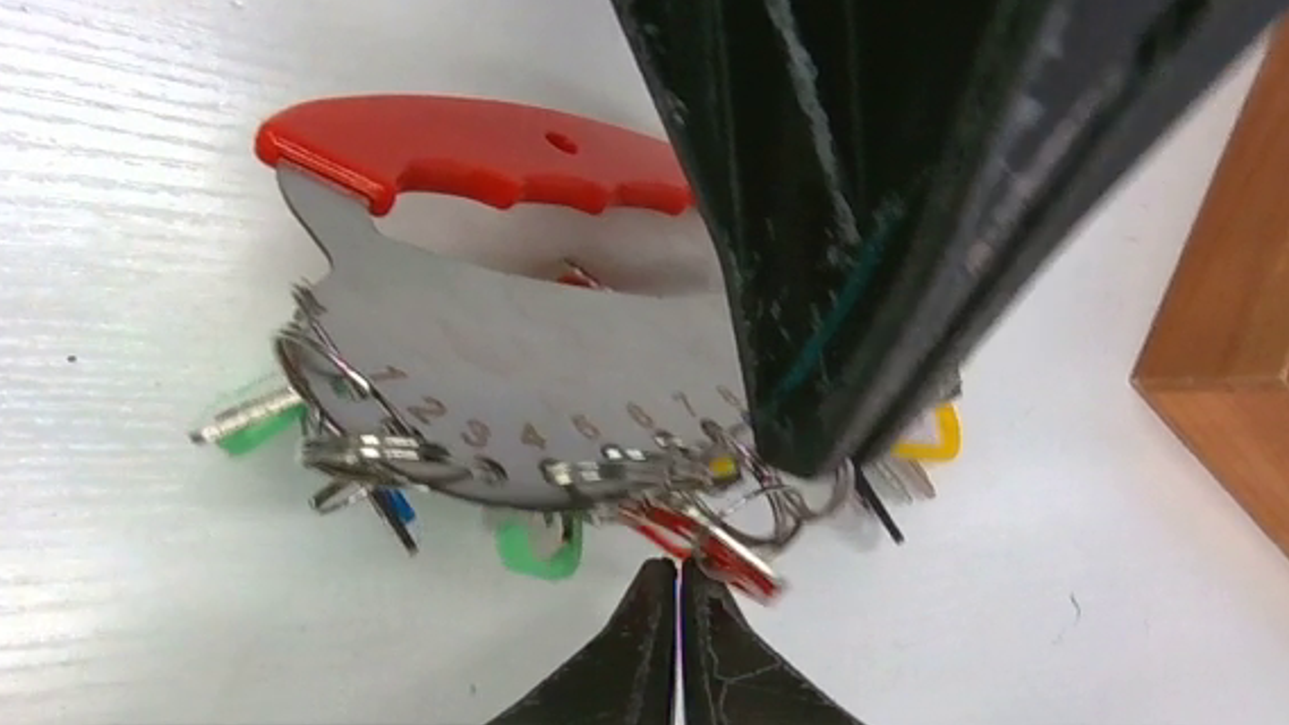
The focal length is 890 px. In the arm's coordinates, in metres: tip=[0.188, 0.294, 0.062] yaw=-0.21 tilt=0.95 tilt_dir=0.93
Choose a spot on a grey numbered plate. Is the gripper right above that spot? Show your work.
Grey numbered plate: pixel (522, 374)
Going straight down, the gripper lands at: (559, 539)
Offset right in the picture ≈ -0.025 m
Offset up in the picture ≈ 0.032 m
Picture right, in the arm's axes = (cos(yaw), sin(yaw)) = (cos(-0.21), sin(-0.21)) = (0.978, -0.208)
Picture up, in the arm's axes = (-sin(yaw), cos(yaw)) = (0.208, 0.978)
Move = offset right · picture right + offset up · picture up = -0.025 · (0.978, -0.208) + 0.032 · (0.208, 0.978) = (-0.018, 0.036) m
New position = tip + move = (0.188, 0.294) + (-0.018, 0.036) = (0.170, 0.330) m
Length of the move = √((-0.018)² + 0.036²) = 0.040 m
Lined up (within 0.02 m)? 0.040 ≥ 0.02, so no
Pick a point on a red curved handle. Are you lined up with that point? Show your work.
Red curved handle: pixel (381, 143)
Going straight down, the gripper lands at: (559, 539)
Offset right in the picture ≈ -0.042 m
Offset up in the picture ≈ 0.072 m
Picture right, in the arm's axes = (cos(yaw), sin(yaw)) = (cos(-0.21), sin(-0.21)) = (0.978, -0.208)
Picture up, in the arm's axes = (-sin(yaw), cos(yaw)) = (0.208, 0.978)
Move = offset right · picture right + offset up · picture up = -0.042 · (0.978, -0.208) + 0.072 · (0.208, 0.978) = (-0.026, 0.079) m
New position = tip + move = (0.188, 0.294) + (-0.026, 0.079) = (0.162, 0.373) m
Length of the move = √((-0.026)² + 0.079²) = 0.083 m
Lined up (within 0.02 m)? 0.083 ≥ 0.02, so no
